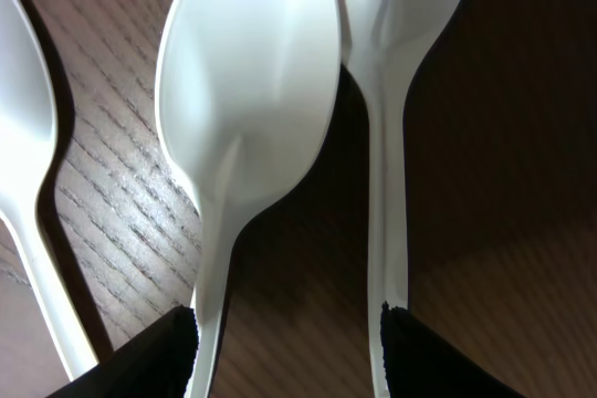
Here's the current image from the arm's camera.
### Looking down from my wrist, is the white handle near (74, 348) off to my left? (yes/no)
Yes.

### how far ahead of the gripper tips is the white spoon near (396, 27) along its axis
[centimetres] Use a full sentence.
Along the gripper's pointing direction, the white spoon near (396, 27) lies ahead of the fingertips by 1.8 centimetres.

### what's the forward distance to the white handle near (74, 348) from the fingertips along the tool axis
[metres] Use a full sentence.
The remaining forward travel before the fingers are even with the white handle near (74, 348) is 0.011 metres.

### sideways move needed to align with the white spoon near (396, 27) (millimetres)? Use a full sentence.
I need to move sideways to line up with the white spoon near (396, 27), and the move is 26 millimetres to the right.

